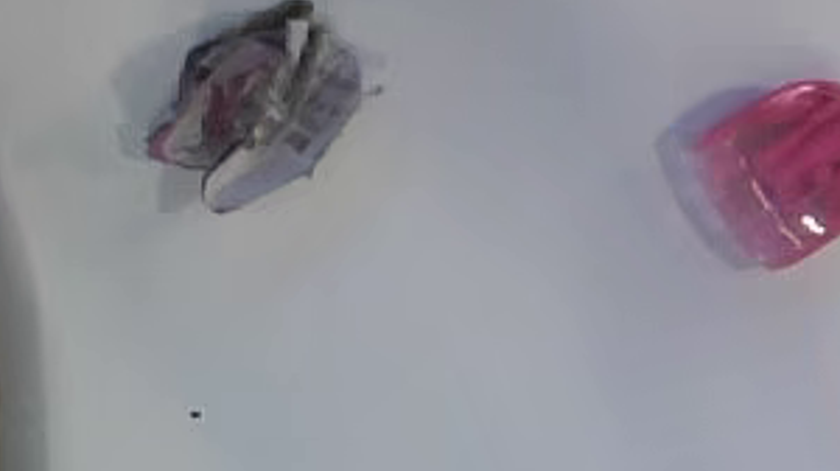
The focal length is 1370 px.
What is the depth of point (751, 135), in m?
0.32
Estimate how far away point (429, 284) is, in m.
0.32
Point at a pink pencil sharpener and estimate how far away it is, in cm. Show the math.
Position in the image: (785, 172)
Opposite edges: (758, 98), (813, 251)
Apparent size = √((813 - 758)² + (251 - 98)²) = 163 px
True size ≈ 3.7 cm
Distance from the camera = focal length × true size / apparent size = 1370 × 3.7 / 163 = 31.1 cm
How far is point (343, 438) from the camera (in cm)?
31.5
